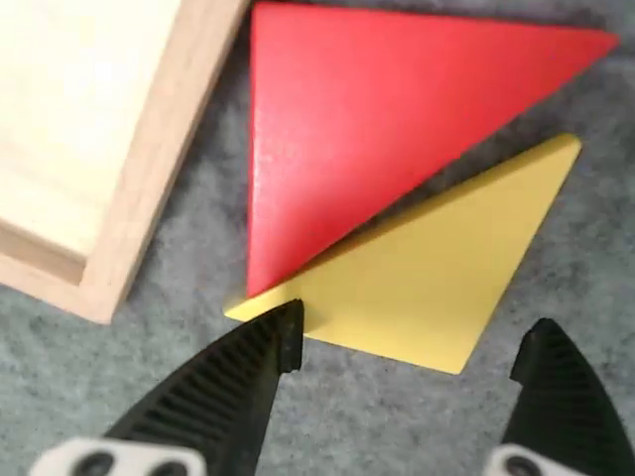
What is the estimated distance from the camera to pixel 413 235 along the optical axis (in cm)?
11.3

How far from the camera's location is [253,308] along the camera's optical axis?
0.409 ft

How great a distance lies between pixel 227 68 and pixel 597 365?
13.2 cm

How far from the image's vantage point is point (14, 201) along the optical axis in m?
0.119

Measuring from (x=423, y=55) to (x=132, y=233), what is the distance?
0.263 feet

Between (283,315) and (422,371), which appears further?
(422,371)

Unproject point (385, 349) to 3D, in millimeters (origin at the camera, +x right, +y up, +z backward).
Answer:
(21, -33, -130)

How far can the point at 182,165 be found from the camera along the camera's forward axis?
113 mm

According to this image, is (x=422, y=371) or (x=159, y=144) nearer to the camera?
(x=159, y=144)

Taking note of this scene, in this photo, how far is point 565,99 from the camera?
0.102 metres

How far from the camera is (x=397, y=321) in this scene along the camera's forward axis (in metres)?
0.125

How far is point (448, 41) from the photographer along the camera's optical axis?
9.2cm

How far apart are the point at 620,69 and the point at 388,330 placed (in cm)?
8.3

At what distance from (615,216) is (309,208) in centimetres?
7.6

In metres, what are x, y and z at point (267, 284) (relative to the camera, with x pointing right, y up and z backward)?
(-0.012, -0.014, -0.120)

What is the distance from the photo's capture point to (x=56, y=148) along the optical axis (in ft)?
0.367

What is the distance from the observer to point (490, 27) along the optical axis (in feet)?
0.296

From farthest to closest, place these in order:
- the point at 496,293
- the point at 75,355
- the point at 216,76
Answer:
the point at 75,355 → the point at 496,293 → the point at 216,76

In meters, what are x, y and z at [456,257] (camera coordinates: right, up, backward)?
(0.037, -0.006, -0.115)

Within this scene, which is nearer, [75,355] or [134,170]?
[134,170]

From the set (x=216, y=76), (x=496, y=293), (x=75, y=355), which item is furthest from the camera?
(x=75, y=355)

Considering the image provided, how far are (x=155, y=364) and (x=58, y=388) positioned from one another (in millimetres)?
37

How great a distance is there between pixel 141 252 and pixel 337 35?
73 millimetres
